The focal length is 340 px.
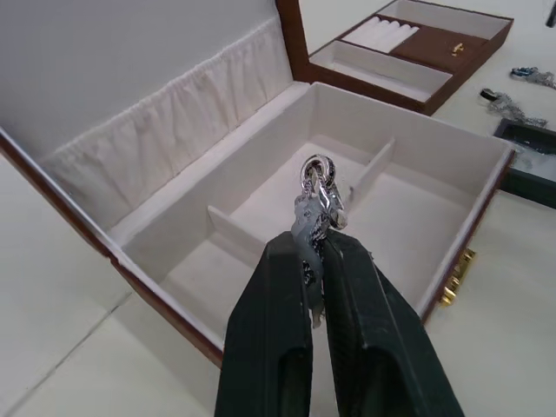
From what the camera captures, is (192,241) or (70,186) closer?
(70,186)

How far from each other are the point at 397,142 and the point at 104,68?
0.22 meters

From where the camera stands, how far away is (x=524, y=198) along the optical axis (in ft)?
0.87

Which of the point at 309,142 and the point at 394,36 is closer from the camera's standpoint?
the point at 309,142

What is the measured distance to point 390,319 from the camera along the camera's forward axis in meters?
0.06

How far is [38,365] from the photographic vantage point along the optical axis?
228mm

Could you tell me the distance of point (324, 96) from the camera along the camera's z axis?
30.2 cm

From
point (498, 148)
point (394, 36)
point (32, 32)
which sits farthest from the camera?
point (394, 36)

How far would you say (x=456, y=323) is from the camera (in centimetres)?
21.1

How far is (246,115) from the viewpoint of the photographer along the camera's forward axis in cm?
28.2

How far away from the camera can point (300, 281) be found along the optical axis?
0.07 metres

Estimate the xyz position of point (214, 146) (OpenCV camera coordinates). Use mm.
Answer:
(-49, -47, 265)

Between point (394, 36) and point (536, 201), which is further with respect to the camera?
point (394, 36)

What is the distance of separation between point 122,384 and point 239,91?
223 mm

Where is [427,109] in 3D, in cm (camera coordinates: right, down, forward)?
(14.5, -9.4, 32.9)

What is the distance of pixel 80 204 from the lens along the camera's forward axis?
0.20 m

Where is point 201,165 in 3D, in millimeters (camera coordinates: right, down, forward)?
(-57, -31, 252)

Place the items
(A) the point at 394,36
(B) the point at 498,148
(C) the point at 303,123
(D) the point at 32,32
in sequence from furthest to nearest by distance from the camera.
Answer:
(A) the point at 394,36 > (C) the point at 303,123 > (B) the point at 498,148 > (D) the point at 32,32

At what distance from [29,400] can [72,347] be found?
0.119ft

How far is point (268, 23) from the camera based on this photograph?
0.28 m

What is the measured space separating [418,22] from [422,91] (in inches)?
6.21

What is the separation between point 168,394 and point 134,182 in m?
0.13

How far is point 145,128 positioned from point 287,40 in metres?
0.15
